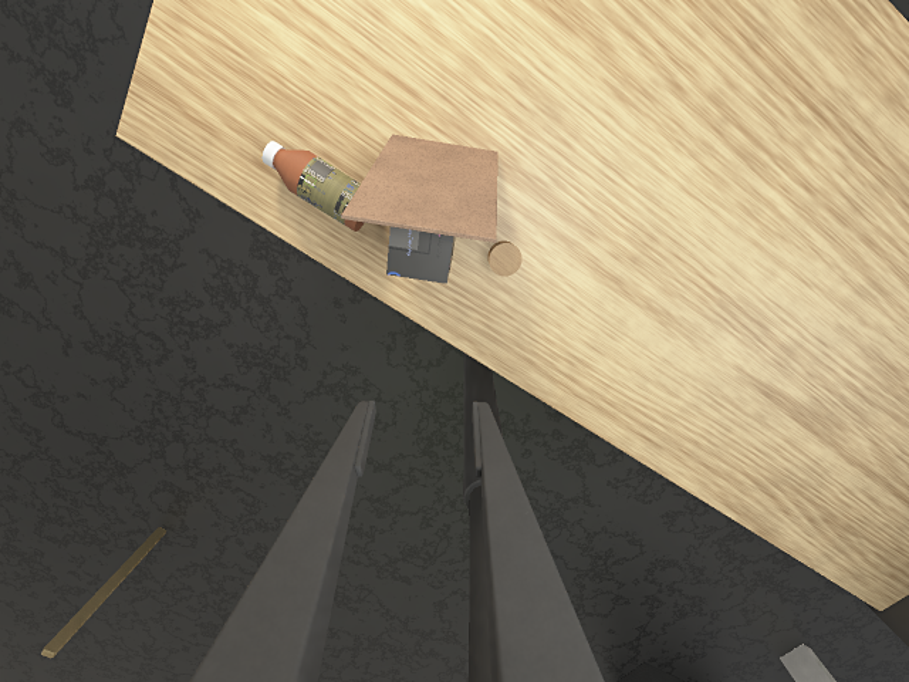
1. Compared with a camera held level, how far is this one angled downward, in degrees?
69°
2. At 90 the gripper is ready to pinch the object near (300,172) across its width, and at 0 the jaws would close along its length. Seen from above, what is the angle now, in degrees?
31°
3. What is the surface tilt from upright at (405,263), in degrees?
90°
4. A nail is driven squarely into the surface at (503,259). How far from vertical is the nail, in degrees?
0°
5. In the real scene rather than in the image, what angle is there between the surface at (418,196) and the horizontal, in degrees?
64°
